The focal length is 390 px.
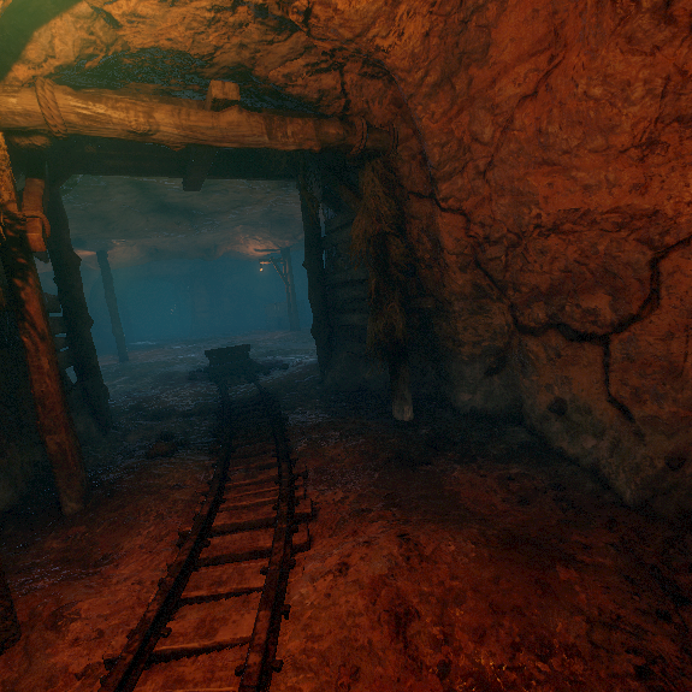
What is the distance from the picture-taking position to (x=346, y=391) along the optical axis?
757 cm

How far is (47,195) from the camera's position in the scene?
436 centimetres

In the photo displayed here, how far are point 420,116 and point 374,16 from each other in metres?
1.00

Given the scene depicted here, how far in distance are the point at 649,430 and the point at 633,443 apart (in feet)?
0.61

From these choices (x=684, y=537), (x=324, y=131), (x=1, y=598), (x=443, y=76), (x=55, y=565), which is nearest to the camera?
(x=1, y=598)

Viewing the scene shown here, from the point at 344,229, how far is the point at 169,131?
136 inches

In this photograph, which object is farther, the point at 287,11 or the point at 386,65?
the point at 386,65

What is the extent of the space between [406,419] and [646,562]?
137 inches

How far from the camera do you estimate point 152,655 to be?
7.03 ft

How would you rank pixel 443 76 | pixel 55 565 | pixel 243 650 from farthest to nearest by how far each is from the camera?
pixel 443 76, pixel 55 565, pixel 243 650

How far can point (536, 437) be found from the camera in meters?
4.53

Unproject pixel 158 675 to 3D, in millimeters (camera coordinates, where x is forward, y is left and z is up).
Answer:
(1980, 992, -1747)

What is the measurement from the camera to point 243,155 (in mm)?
6439

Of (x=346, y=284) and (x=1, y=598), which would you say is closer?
(x=1, y=598)

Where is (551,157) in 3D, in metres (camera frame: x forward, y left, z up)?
(3.58, -1.88, 1.72)

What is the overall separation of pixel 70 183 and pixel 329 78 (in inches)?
247

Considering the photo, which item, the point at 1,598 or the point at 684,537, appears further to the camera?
the point at 684,537

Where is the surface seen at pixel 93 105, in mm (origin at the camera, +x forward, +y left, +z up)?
(3548, 2274, 2160)

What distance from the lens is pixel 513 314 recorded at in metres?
4.61

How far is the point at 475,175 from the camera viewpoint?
4358 mm

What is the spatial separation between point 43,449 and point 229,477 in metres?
2.79

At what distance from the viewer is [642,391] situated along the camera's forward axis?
3.18 m

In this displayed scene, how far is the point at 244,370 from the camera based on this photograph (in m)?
10.5
